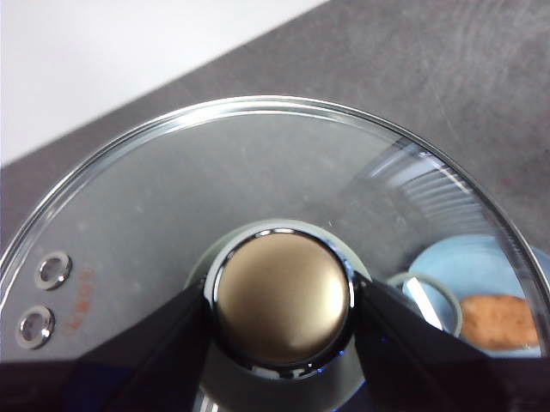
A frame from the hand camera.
Question: Give the pixel coordinates of the lid.
Answer: 259,258

